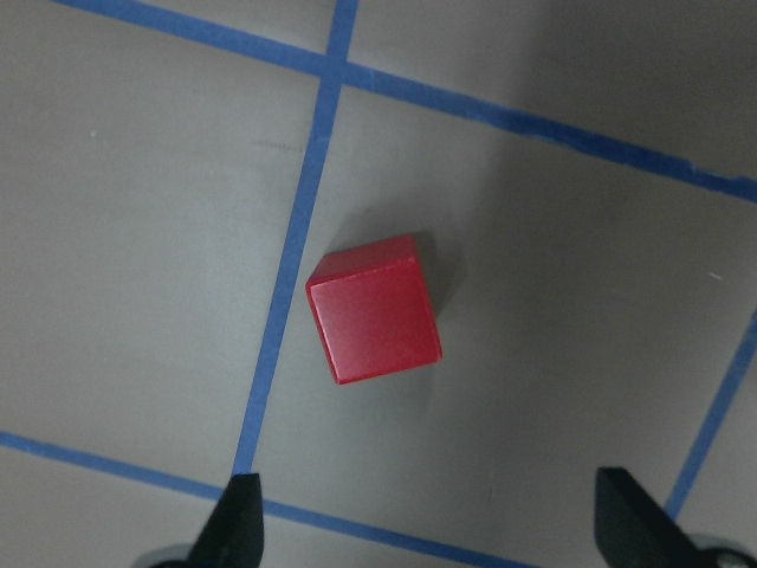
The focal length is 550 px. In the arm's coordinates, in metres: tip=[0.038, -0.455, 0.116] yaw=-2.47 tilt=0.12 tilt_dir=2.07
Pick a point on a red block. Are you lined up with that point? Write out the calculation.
Red block: at (367, 290)
Where the gripper would land: (412, 340)
Offset right in the picture ≈ -0.020 m
Offset up in the picture ≈ 0.039 m
Picture right, in the arm's axes = (cos(yaw), sin(yaw)) = (cos(-2.47), sin(-2.47)) = (-0.783, -0.622)
Picture up, in the arm's axes = (-sin(yaw), cos(yaw)) = (0.622, -0.783)
Move = offset right · picture right + offset up · picture up = -0.020 · (-0.783, -0.622) + 0.039 · (0.622, -0.783) = (0.040, -0.018) m
New position = tip + move = (0.038, -0.455) + (0.040, -0.018) = (0.078, -0.473) m
Length of the move = √(0.040² + (-0.018)²) = 0.044 m
Lined up (within 0.02 m)? 0.044 ≥ 0.02, so no
